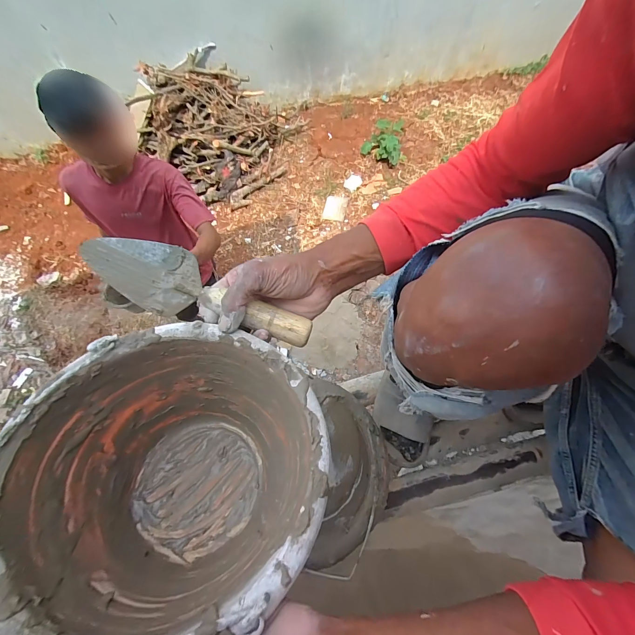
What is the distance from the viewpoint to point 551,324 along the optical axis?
0.549 ft

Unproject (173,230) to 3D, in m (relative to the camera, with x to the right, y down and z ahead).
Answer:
(-0.635, -0.383, 1.345)

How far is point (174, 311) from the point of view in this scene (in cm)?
37.2

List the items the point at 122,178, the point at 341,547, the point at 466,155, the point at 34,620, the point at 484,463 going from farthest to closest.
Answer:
1. the point at 122,178
2. the point at 484,463
3. the point at 341,547
4. the point at 466,155
5. the point at 34,620

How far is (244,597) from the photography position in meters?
0.209

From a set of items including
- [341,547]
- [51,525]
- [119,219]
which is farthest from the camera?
[119,219]

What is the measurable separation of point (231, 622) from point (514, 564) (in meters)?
1.093

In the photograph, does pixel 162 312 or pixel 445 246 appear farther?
pixel 162 312

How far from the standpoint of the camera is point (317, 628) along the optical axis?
0.203 metres

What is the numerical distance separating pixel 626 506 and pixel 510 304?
440 millimetres

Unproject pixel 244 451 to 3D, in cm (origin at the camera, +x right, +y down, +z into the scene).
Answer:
(-9.7, 17.7, 40.4)

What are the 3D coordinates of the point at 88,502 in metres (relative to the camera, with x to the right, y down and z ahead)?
(-0.224, 0.181, 0.299)

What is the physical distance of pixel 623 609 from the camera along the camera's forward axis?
20.6 centimetres

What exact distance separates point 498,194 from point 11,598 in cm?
51.9

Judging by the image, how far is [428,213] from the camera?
33.9cm

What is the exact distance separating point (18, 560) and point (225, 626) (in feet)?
0.506

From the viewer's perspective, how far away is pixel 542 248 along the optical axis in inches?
7.05

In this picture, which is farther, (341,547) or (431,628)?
(341,547)

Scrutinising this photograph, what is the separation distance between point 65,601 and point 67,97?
1186mm

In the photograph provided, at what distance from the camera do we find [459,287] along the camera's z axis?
0.622 ft

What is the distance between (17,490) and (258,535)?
0.196 meters

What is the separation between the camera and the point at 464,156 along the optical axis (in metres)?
0.337
